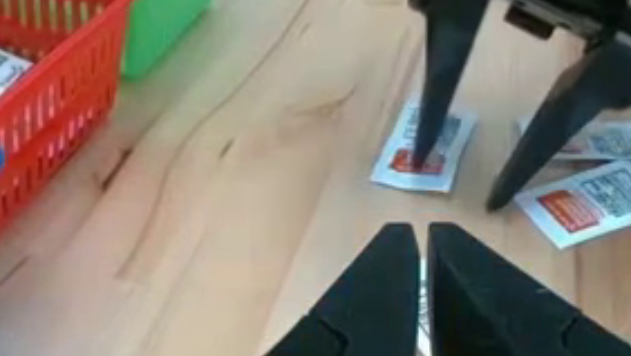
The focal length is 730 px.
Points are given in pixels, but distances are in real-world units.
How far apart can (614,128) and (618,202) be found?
0.174ft

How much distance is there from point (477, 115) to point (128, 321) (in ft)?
0.584

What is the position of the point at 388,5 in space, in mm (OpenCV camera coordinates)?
(42, -99, 407)

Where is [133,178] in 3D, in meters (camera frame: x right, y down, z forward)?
(-0.069, 0.000, 0.282)

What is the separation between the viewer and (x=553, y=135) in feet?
0.859

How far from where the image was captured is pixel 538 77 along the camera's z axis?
1.166 feet

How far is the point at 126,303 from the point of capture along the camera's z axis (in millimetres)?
236

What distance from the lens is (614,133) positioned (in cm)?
31.8

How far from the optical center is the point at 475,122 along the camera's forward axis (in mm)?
321

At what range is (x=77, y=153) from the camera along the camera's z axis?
29.2 centimetres

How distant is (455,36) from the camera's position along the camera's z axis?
0.873ft

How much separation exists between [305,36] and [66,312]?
0.196 metres

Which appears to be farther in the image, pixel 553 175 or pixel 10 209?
pixel 553 175

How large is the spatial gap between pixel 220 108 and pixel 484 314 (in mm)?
255

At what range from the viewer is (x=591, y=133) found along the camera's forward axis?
1.040 feet

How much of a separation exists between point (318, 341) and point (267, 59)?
295 millimetres

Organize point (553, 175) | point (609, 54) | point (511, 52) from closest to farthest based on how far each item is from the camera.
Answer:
point (609, 54) → point (553, 175) → point (511, 52)

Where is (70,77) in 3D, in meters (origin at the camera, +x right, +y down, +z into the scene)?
(-0.086, -0.036, 0.258)

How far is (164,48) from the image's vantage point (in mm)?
346

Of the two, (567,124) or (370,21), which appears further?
(370,21)

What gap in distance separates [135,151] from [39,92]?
62mm

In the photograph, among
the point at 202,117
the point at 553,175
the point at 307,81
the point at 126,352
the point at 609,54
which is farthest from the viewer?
the point at 307,81

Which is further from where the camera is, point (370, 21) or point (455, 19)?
point (370, 21)
